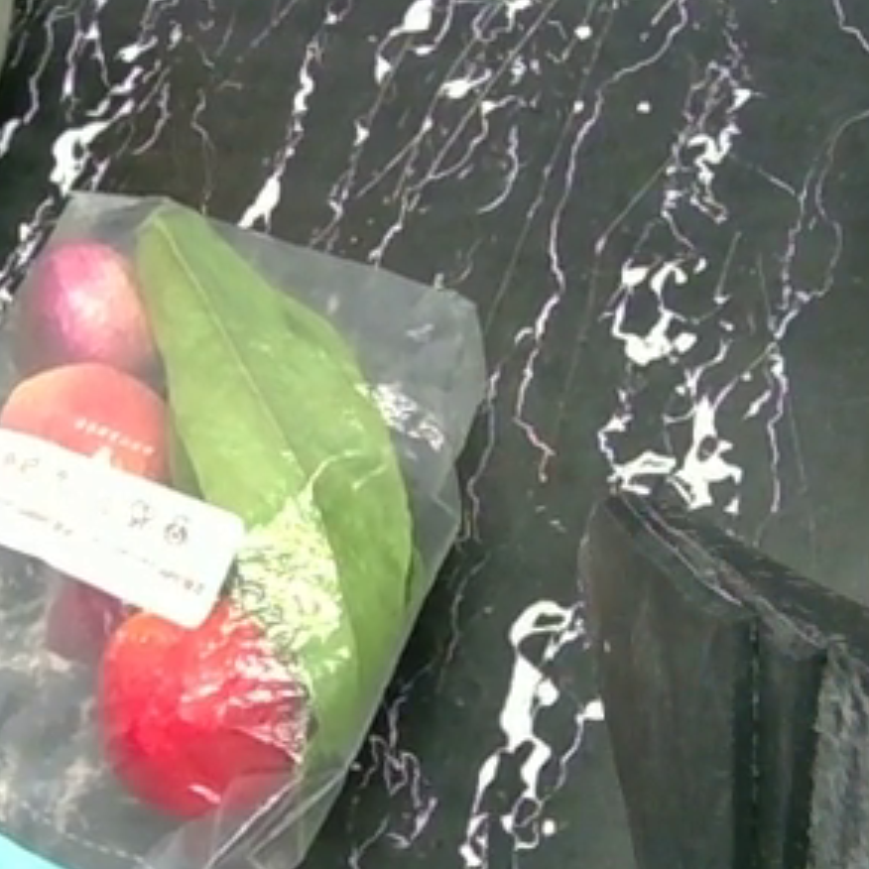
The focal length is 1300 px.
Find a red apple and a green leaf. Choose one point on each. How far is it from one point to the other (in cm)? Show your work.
Red apple: pixel (81, 403), depth ≈ 46.6 cm
Green leaf: pixel (284, 433), depth ≈ 43.4 cm
Offset in the image plane ≈ 7.3 cm
Depth offset = 46.6 - 43.4 = 3.2 cm
Total distance = sqrt(offset in the image plane^2 + depth offset^2) = sqrt(7.3^2 + 3.2^2) = 8.0 cm
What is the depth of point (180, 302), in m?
0.496
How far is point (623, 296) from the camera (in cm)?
47.8
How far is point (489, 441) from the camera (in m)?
0.481
